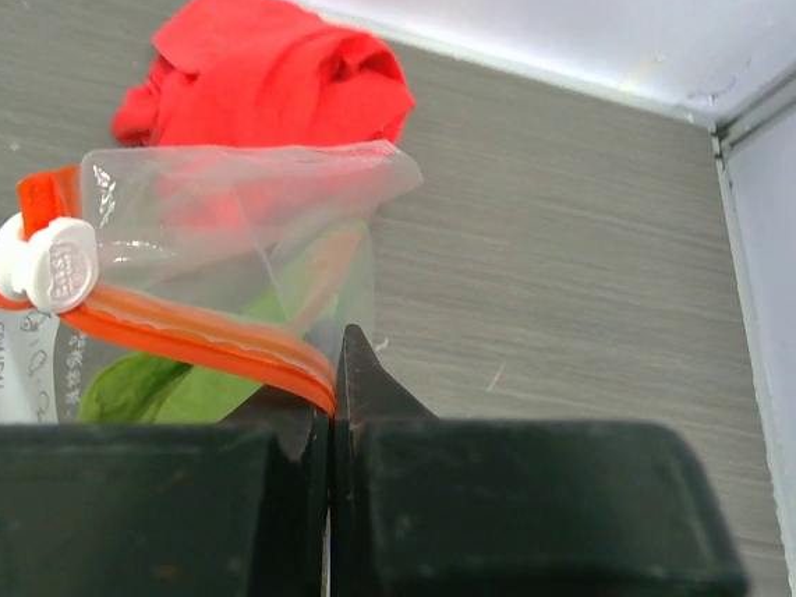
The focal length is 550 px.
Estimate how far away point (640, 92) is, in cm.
58.5
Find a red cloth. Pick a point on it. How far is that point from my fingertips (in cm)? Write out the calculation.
Where the fingertips would meet: pixel (334, 334), depth ≈ 14.9 cm
Red cloth: pixel (253, 70), depth ≈ 35.5 cm
Forward = object depth − fingertip depth = 35.5 − 14.9 = 20.6 cm
Right of the fingertips ≈ -5.6 cm
Down from the fingertips ≈ -14.6 cm
Straight-line distance = √(forward² + right² + down²) = √(20.6² + (-5.6)² + (-14.6)²) = 25.9 cm
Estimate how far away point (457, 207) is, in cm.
47.4
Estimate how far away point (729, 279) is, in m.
0.505
